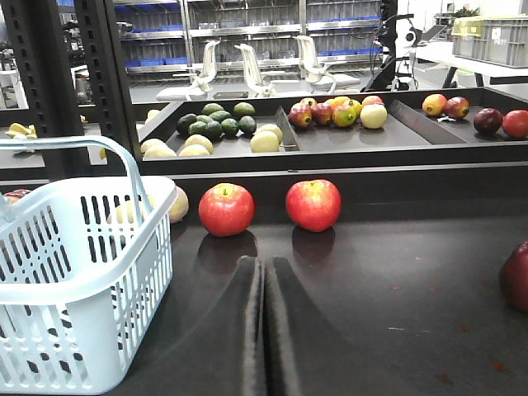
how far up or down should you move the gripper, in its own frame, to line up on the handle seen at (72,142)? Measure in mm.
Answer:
37 down
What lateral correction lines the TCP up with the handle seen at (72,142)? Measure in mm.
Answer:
188 left
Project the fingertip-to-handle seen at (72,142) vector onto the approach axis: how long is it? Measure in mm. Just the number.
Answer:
305
